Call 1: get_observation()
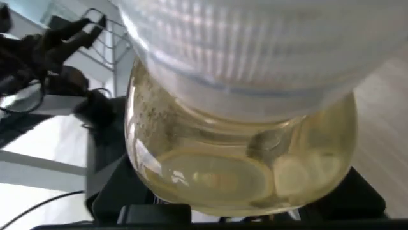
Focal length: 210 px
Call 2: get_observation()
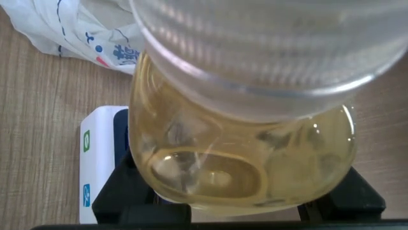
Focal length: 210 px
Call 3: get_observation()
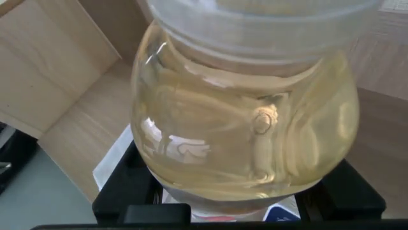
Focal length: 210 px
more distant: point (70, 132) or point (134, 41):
point (134, 41)
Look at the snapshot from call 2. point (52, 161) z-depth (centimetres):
18.4
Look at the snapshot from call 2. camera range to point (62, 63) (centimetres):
21.7
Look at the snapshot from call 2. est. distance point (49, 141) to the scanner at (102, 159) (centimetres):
6.8
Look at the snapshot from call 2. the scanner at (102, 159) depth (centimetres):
16.1
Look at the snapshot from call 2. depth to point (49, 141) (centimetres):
18.8
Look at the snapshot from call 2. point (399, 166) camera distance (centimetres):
31.6
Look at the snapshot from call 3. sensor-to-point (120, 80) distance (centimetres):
64.3
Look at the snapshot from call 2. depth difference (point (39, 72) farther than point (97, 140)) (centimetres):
3.4
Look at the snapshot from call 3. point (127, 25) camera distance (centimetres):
61.6
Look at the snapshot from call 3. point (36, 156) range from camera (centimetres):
140.7
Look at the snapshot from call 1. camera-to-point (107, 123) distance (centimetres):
50.9
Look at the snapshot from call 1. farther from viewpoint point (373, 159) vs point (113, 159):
point (113, 159)
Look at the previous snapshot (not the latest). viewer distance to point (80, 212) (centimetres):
17.5
